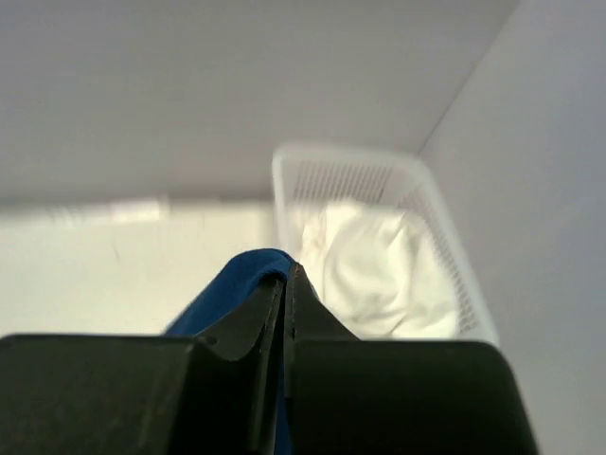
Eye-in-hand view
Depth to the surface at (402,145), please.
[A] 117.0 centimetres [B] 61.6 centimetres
[B] 61.6 centimetres
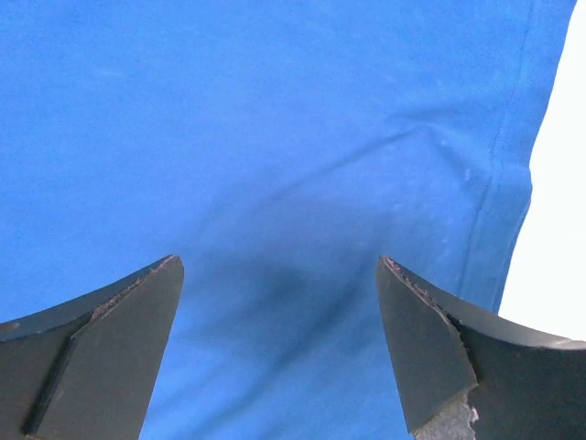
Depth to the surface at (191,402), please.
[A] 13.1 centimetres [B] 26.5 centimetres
[B] 26.5 centimetres
